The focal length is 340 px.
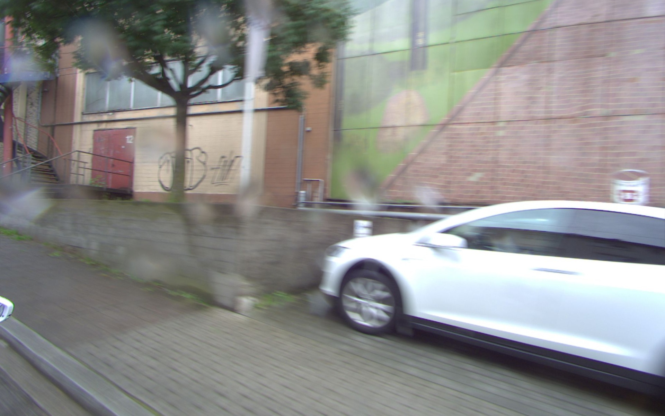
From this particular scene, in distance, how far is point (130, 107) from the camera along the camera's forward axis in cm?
1441

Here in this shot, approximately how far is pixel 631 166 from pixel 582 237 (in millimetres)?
7773

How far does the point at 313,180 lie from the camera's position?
37.3 ft

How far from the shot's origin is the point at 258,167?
39.7 feet

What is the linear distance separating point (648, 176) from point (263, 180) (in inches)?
427

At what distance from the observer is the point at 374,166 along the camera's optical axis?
1092 cm

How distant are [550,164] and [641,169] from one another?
197cm

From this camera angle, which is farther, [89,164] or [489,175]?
[89,164]

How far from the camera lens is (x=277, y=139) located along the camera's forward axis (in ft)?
39.0

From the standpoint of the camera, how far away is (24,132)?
16029mm

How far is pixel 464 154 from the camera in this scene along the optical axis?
9.97 metres

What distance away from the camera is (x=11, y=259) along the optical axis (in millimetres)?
6284

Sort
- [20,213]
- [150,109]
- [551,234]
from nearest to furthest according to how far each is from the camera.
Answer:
1. [551,234]
2. [20,213]
3. [150,109]

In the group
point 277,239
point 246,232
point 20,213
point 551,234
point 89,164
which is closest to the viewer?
point 551,234

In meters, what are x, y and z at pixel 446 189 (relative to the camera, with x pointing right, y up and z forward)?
(3.33, 0.78, 10.12)

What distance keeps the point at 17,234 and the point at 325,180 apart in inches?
319

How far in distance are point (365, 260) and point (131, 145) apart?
14.0m

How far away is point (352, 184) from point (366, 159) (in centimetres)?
88

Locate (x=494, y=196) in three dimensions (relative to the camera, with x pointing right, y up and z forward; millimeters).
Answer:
(4538, 565, 9660)

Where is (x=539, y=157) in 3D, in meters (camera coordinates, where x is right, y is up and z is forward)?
(5.61, 1.58, 9.32)

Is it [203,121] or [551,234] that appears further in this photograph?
[203,121]

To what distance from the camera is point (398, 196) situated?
10.6 m

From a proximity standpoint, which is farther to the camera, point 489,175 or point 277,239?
point 489,175
